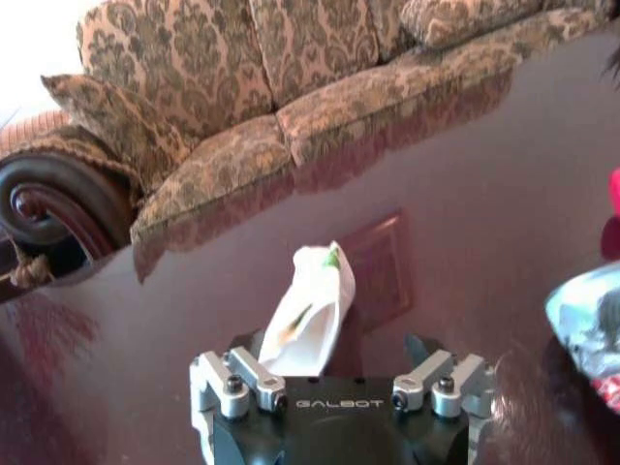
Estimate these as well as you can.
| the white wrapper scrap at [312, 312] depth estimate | 8.3 in. |
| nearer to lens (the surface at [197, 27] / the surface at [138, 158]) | The surface at [138, 158]. |
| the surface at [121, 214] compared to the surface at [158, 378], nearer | The surface at [158, 378]. |
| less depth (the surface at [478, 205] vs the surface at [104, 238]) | The surface at [478, 205]. |
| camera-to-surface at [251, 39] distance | 55.3 in. |
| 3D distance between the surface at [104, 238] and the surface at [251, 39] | 34.9 in. |
